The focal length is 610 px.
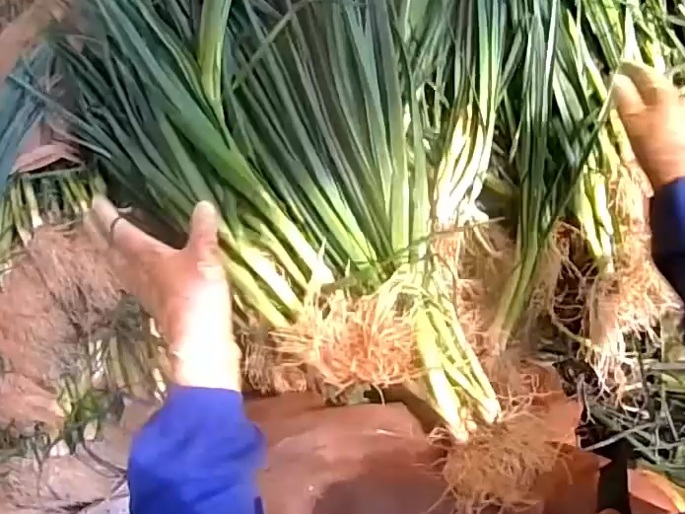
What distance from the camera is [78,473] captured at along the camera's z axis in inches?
31.37

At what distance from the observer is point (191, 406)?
42.9cm

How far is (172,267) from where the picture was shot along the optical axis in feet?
1.503

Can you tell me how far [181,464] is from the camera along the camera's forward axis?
1.328ft

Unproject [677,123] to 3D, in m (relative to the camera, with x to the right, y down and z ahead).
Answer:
(0.302, -0.119, 0.479)

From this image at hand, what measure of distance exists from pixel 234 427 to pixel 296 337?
14.6 centimetres

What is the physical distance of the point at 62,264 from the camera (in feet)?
2.357

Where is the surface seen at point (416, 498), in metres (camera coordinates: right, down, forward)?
(0.058, 0.200, 0.471)

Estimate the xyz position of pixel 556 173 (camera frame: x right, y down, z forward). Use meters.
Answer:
(0.241, -0.093, 0.649)

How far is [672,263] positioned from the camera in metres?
0.471

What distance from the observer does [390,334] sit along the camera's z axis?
555mm

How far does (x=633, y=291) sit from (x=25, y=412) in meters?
0.826

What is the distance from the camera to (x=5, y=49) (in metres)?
0.921

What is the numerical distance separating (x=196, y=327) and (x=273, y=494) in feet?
0.503

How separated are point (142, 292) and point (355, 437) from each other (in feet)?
0.748

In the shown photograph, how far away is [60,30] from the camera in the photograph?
889 mm
